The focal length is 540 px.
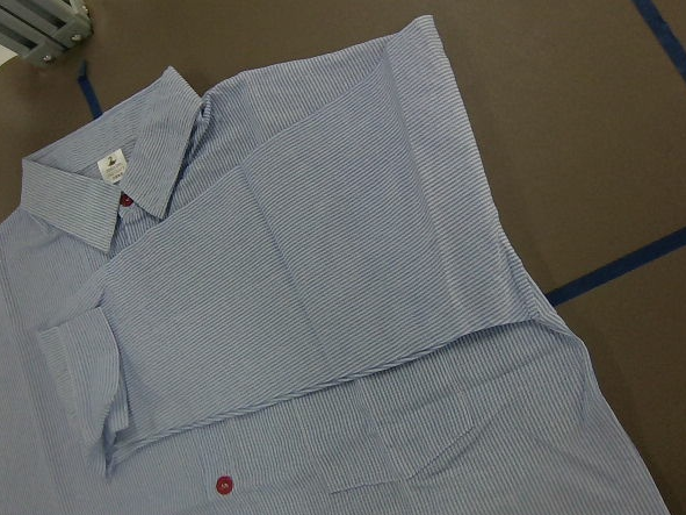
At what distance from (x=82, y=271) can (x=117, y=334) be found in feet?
0.22

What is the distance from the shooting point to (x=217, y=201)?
0.42 m

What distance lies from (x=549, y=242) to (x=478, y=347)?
0.272 feet

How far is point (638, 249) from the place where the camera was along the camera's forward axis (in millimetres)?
337

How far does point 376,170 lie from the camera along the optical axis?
388mm

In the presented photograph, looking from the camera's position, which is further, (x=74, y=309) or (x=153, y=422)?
(x=74, y=309)

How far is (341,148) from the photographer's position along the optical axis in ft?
1.30

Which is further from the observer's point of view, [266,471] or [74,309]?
[74,309]

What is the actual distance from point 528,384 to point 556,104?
0.613 feet

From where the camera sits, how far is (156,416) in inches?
16.13

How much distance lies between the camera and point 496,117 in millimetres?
371

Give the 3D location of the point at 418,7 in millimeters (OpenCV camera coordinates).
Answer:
(56, -184, 395)

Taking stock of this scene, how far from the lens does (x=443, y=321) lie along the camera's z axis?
35.4 cm

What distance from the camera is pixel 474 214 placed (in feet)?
1.16

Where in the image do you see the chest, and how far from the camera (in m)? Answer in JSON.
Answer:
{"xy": [311, 435], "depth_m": 0.374}

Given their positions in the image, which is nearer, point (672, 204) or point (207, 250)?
point (672, 204)

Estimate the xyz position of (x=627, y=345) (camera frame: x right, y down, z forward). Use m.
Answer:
(0.177, 0.055, 0.333)

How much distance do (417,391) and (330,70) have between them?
244 millimetres
